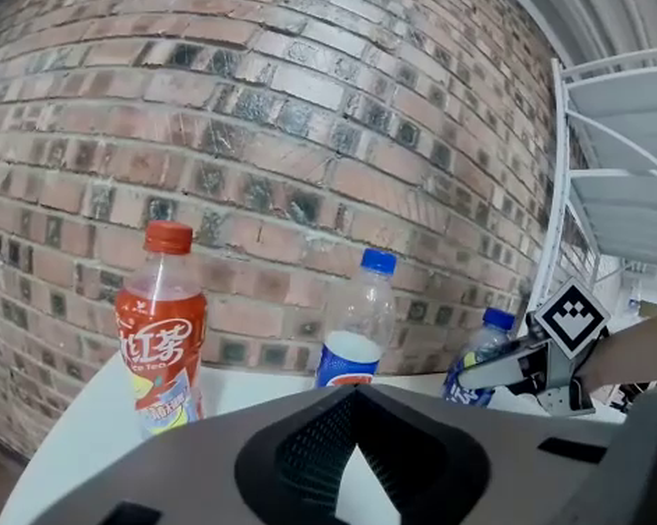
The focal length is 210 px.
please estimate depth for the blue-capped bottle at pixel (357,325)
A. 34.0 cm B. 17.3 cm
B.
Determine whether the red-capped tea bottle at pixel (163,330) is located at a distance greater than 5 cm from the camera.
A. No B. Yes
B.
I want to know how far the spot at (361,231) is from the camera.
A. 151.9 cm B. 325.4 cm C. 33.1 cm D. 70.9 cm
C.
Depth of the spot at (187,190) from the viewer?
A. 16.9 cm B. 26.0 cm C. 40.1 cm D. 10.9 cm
B.
